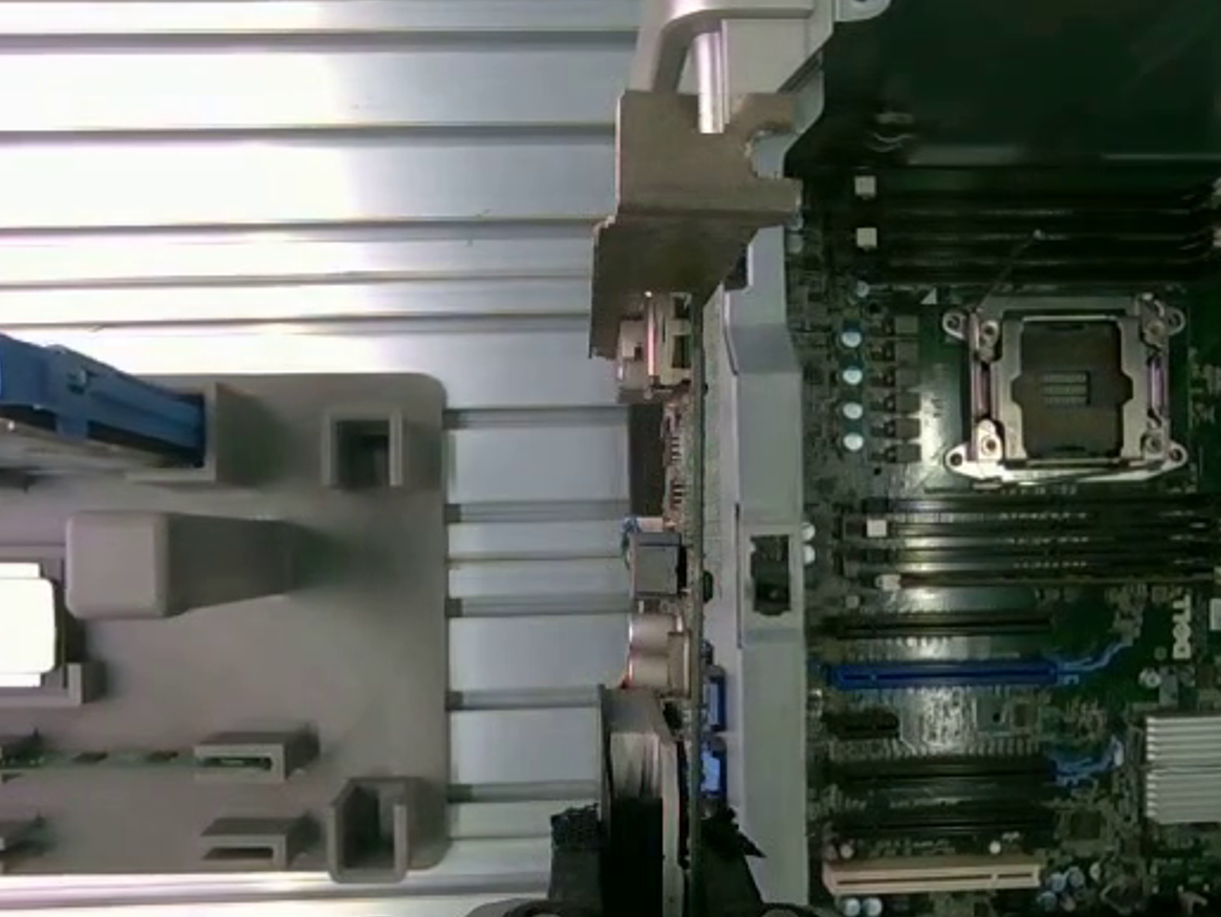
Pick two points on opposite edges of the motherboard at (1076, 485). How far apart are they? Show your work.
Physical span ~ 30.6 cm
Edges: (1076, 172), (1076, 911)
Span in the image = 911 - 172 = 739 px
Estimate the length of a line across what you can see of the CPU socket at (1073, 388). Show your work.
Physical span ~ 8.3 cm
Edges: (970, 388), (1167, 388)
Span in the image = 1167 - 970 = 197 px
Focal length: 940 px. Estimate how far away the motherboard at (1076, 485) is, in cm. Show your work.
Distance from the camera = focal length * physical span / span in the image = 940 * 30.6 / 739 = 38.9 cm
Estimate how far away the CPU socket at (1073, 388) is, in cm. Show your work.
Distance from the camera = focal length * physical span / span in the image = 940 * 8.3 / 197 = 39.6 cm
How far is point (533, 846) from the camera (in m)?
0.402
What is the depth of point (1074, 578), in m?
0.383
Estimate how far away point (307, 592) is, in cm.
39.1
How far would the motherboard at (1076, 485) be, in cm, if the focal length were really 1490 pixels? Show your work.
Distance from the camera = focal length * physical span / span in the image = 1490 * 30.6 / 739 = 61.7 cm
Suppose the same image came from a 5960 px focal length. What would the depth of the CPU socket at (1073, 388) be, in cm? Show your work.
Distance from the camera = focal length * physical span / span in the image = 5960 * 8.3 / 197 = 251.1 cm
